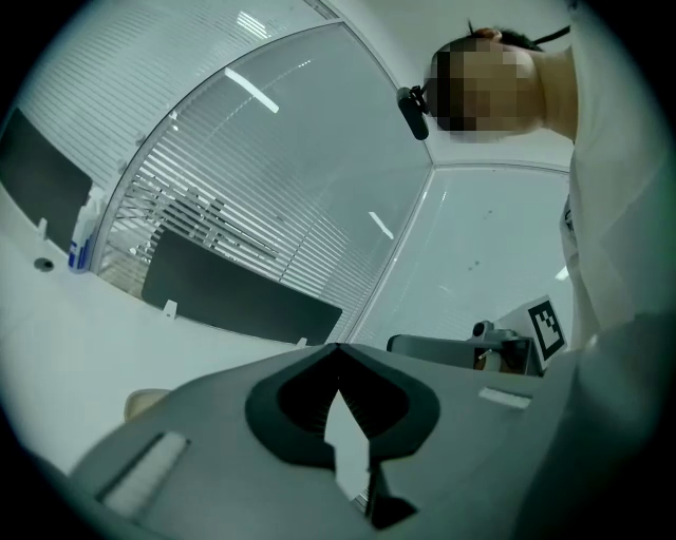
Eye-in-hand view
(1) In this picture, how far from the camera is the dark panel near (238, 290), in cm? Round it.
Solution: About 48 cm
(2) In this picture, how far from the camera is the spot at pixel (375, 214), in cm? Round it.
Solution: About 85 cm
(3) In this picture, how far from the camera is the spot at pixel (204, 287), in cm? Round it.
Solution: About 41 cm
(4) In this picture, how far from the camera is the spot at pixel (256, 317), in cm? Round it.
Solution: About 54 cm
